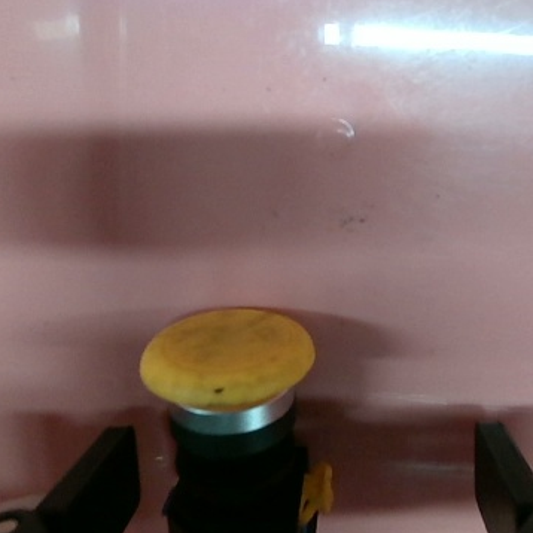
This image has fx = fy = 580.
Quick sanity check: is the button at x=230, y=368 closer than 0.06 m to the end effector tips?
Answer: Yep
